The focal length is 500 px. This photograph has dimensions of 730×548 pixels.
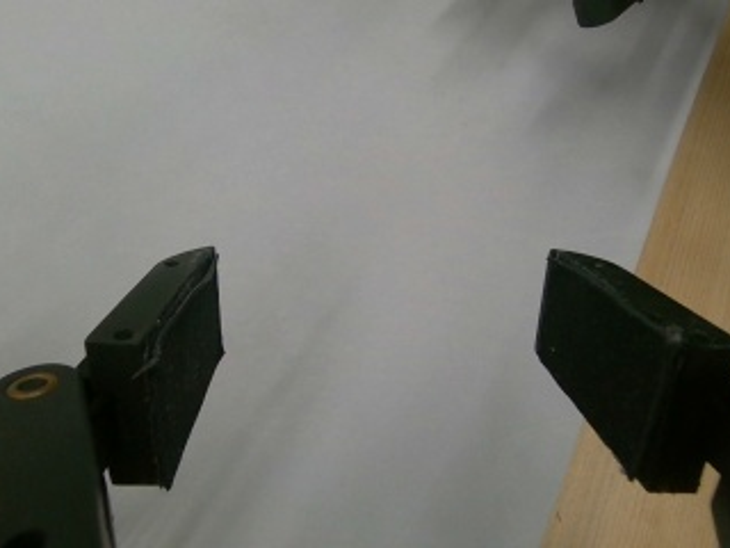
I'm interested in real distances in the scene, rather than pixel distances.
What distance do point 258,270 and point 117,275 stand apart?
5.1 cm

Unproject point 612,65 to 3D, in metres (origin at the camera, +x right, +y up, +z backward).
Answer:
(0.132, 0.112, -0.274)

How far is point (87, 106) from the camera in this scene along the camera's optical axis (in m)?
0.20

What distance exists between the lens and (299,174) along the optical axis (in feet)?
0.67

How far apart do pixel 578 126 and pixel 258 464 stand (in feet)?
0.70

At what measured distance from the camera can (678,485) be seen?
0.253 feet

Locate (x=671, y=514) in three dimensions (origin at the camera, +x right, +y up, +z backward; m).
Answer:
(0.118, -0.093, -0.198)

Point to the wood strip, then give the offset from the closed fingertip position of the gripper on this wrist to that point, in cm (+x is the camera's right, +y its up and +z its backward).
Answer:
(694, 254), offset (16.1, 1.2, -14.4)

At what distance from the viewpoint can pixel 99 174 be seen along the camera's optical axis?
185 millimetres

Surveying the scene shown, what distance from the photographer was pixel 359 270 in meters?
0.19

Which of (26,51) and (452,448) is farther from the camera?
(26,51)

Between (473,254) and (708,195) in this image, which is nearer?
(473,254)

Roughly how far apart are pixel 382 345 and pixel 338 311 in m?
0.02

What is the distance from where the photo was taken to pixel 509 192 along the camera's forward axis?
0.23 metres

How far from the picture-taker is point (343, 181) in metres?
0.21

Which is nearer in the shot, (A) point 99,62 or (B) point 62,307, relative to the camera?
(B) point 62,307

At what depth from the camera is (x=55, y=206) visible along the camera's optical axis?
0.18 m
